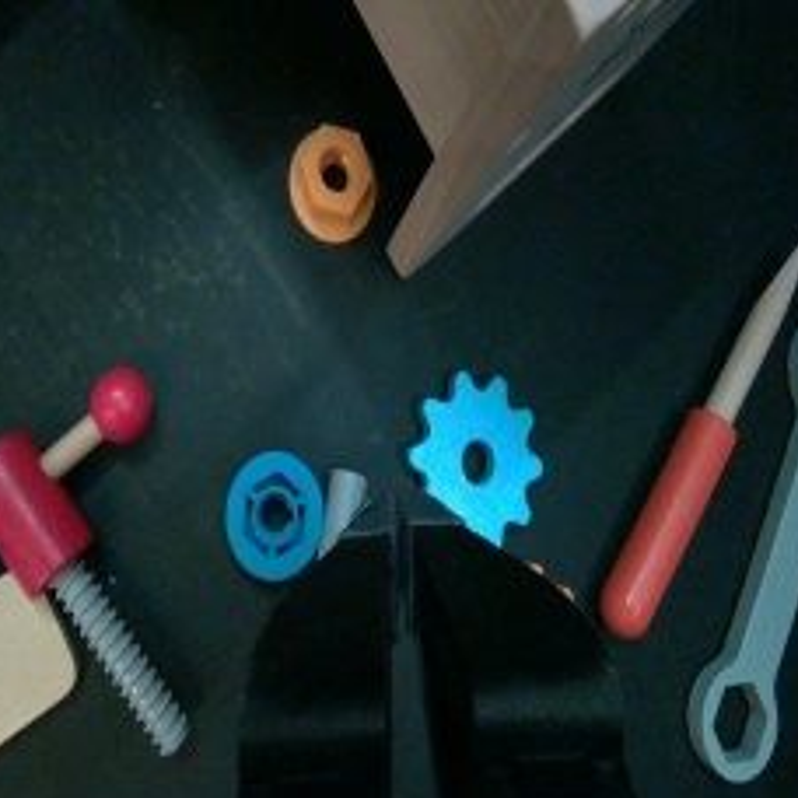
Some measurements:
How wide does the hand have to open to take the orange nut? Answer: 30 millimetres
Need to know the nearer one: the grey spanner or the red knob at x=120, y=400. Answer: the red knob
